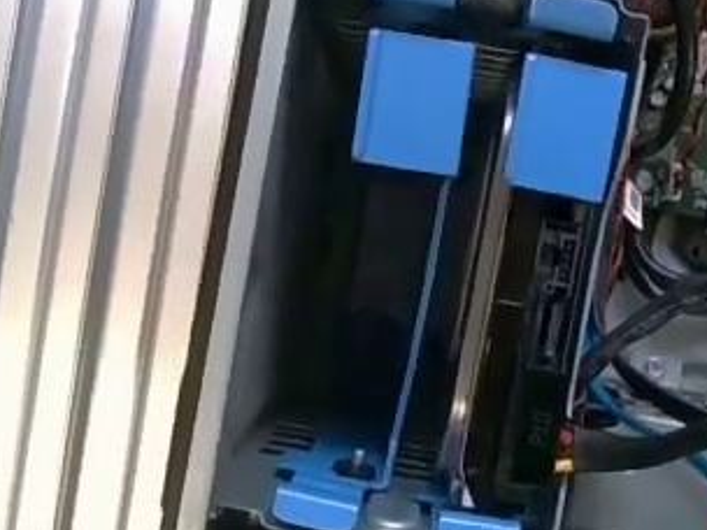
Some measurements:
(1) How far away does the disk at pixel (531, 275) sit from the point where this was shot? (Unit: centimetres) A rough figure will do. Answer in a sentence.
Solution: I'd say 19cm.
(2) How far away from the viewer does point (563, 280) sit? (Unit: centimetres) A rough figure will do. Tell me briefly.
Solution: Estimated at 19cm.
(3) 7.5cm: is point (591, 256) farther than that from the camera? Write 1 for yes and 0 for no.
Solution: 1
(4) For this image, is point (254, 296) less than 29cm away from the camera? Write 1 for yes and 0 for no.
Solution: 1
(5) What's the straight distance from point (591, 256) over to point (163, 356)? (Unit: centimetres) A rough figure will do. Answer in a sentence.
Solution: They're about 20cm apart.
